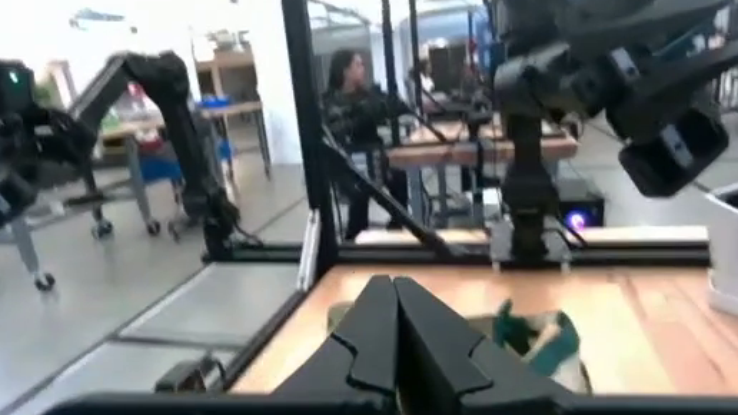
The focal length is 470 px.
Is the surface at <697, 314> nearer to the camera than the surface at <29, 324>, or the other way round? Answer: The surface at <697, 314>.
What's the as-the-crow-flies distance from the surface at <411, 160> to the surface at <697, 314> (millimetres)? Roughly is fine. Don't use digits. Answer: One thousand five hundred sixty-two millimetres.
what is distance of the surface at <6, 12> to the camera
(Unit: millimetres) Roughly is fine. Don't use digits. Answer: Four thousand three hundred seventeen millimetres.
How far does the surface at <498, 292> lie from the point of view of this shot (millimetres)? Roughly is fine. Don't use digits. Answer: Seven hundred two millimetres.
I want to know how far the surface at <425, 265> is from the camera. (Unit: millimetres) Roughly is fine. Don't use digits. Answer: Eight hundred twenty-seven millimetres.
How much farther from the camera is the surface at <411, 160> than the surface at <539, 354> (millimetres)? Roughly is fine. Don't use digits. Answer: One thousand seven hundred ninety-six millimetres.
What's the straight distance from the surface at <498, 292> over to the surface at <539, 354> (millimetres)? Roughly is fine. Don't use digits. Answer: Four hundred fourteen millimetres.
